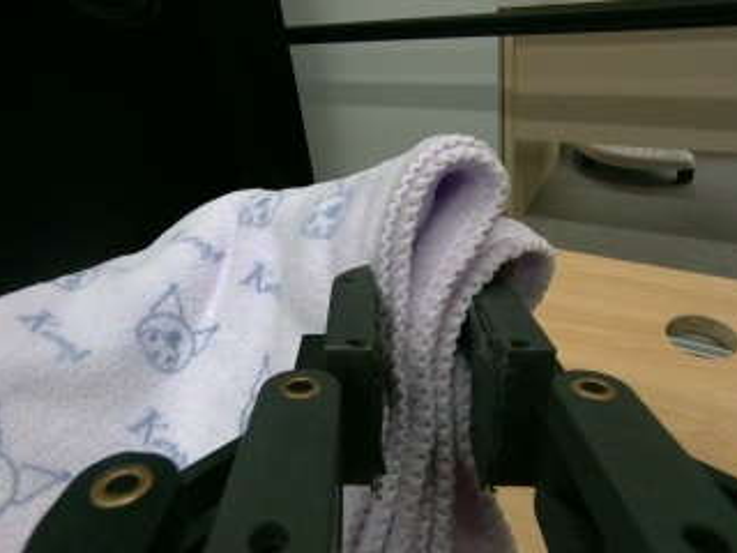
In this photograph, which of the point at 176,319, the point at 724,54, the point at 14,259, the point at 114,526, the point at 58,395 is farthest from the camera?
the point at 724,54

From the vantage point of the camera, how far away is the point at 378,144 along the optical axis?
1.627 metres

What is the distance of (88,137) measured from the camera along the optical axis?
1080 millimetres

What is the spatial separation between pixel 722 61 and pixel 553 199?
26.16 inches

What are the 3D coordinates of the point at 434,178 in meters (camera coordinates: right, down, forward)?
(0.012, -0.018, 0.094)

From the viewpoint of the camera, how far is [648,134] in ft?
4.158

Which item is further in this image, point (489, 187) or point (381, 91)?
point (381, 91)

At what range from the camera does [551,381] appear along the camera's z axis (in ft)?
0.234

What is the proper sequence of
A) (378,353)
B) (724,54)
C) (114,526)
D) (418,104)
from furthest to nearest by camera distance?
(418,104), (724,54), (378,353), (114,526)

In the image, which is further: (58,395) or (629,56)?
(629,56)

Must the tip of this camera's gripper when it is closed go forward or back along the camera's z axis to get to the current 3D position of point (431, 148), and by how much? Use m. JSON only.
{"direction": "back", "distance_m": 0.018}

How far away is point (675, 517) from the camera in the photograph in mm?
48

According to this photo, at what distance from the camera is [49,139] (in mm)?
1012

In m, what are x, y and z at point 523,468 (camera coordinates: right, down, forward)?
(0.025, 0.030, 0.079)

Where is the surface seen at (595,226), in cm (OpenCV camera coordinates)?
(70.3, -15.4, 154.1)

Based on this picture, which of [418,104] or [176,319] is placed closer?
[176,319]

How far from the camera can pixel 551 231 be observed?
156.4 centimetres

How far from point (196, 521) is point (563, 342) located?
38.5cm

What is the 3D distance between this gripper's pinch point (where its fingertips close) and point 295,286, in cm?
4.0

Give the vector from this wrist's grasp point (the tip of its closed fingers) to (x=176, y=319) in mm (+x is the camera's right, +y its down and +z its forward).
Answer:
(-71, 7, 47)

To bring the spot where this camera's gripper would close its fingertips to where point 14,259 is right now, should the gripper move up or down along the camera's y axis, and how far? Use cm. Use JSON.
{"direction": "up", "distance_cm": 4.2}

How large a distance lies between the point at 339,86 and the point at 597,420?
162.4 cm

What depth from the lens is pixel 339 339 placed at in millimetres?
76

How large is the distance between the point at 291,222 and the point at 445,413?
0.089 meters

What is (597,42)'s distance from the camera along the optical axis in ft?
3.949

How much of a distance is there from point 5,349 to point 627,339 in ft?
1.315

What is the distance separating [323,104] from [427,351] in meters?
1.645
